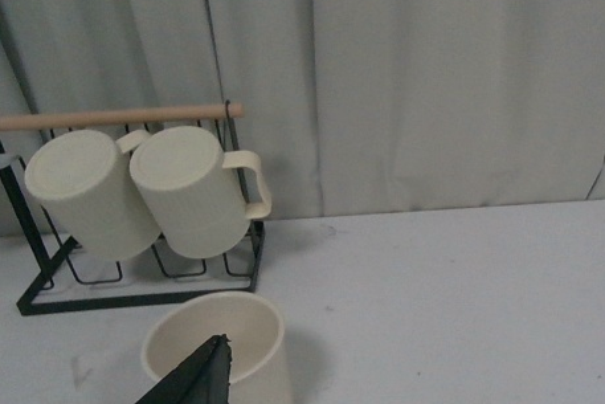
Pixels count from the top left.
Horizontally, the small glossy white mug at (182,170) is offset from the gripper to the left.
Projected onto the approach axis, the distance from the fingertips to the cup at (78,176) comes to 30 centimetres.
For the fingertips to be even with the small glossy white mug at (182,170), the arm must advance 31 centimetres.
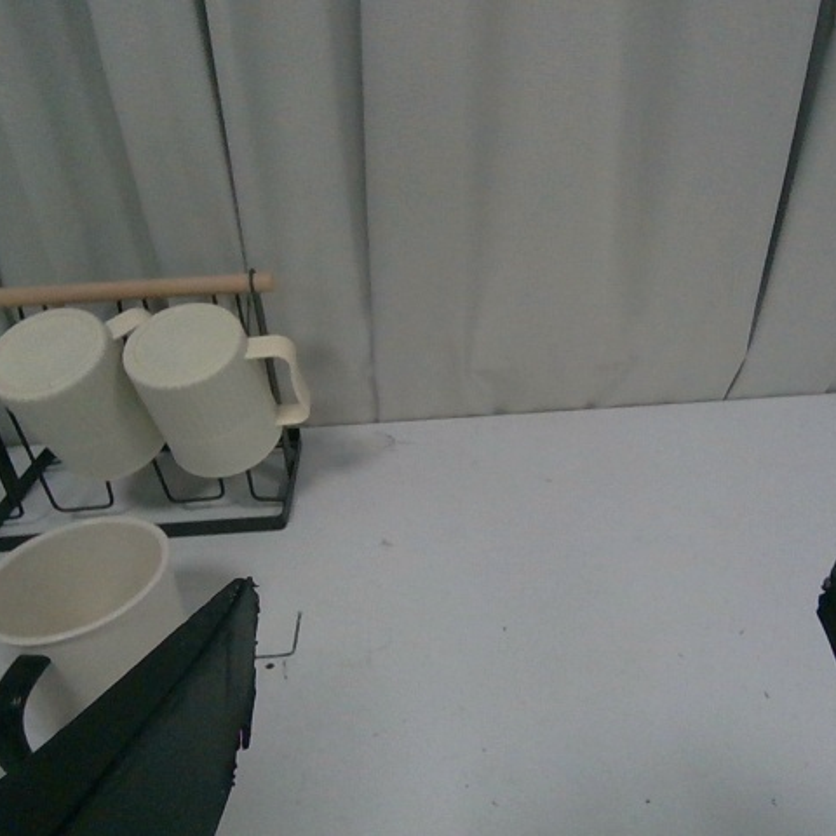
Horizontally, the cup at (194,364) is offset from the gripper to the left.
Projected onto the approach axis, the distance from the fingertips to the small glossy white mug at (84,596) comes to 22 centimetres.
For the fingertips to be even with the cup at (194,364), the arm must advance 31 centimetres.
